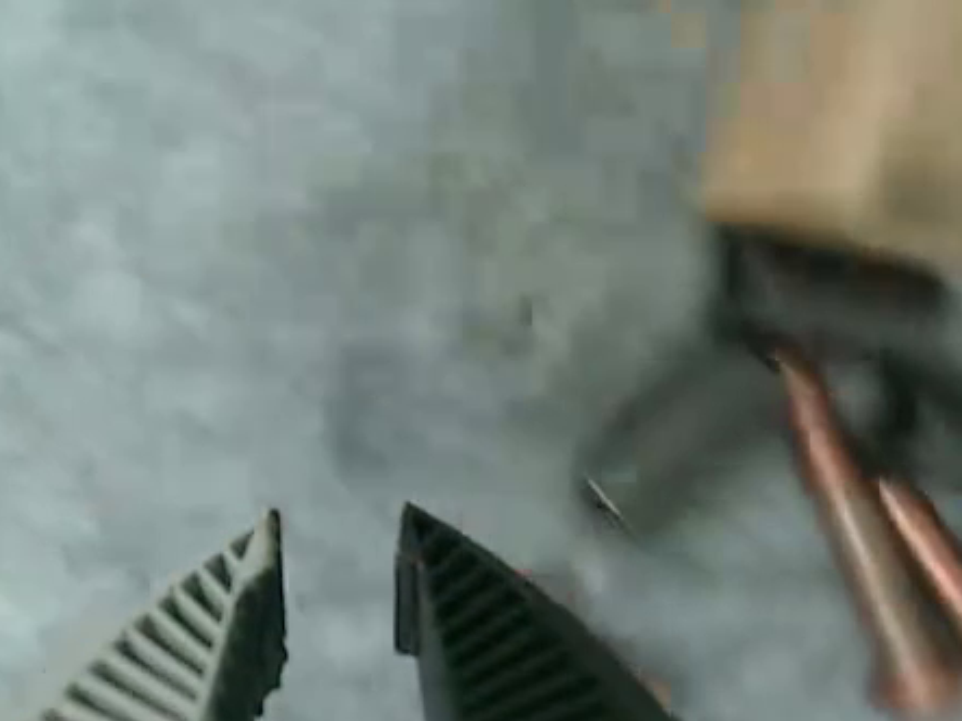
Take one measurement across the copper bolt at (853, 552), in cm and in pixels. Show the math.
Physical size ≈ 5.6 cm
Edge pixels: (793, 431), (935, 715)
Size in the image = sqrt((935 - 793)^2 + (715 - 431)^2) = 318 px
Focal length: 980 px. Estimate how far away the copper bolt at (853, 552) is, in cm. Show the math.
Depth = focal length * physical size / size in the image = 980 * 5.6 / 318 = 17.3 cm
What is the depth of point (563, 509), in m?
0.16
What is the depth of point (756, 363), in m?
0.15
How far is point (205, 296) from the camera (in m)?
0.15
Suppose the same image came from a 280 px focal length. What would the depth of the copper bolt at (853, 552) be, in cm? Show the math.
Depth = focal length * physical size / size in the image = 280 * 5.6 / 318 = 4.9 cm
